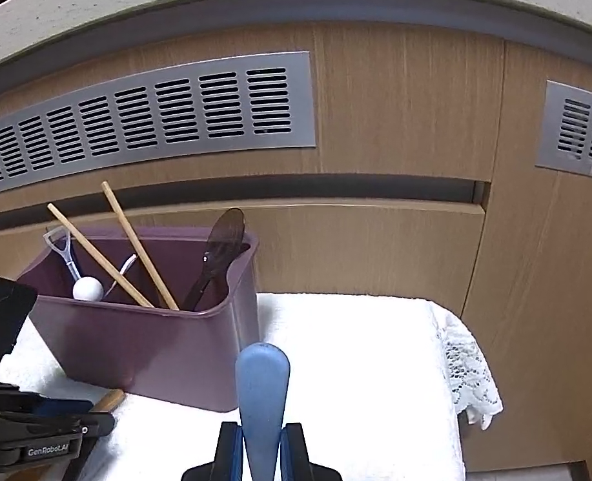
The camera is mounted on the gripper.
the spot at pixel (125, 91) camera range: 30 centimeters
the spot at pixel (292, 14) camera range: 26 centimeters
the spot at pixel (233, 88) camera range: 30 centimeters
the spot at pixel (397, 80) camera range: 28 centimeters
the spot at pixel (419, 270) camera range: 37 centimeters
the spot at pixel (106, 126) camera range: 31 centimeters
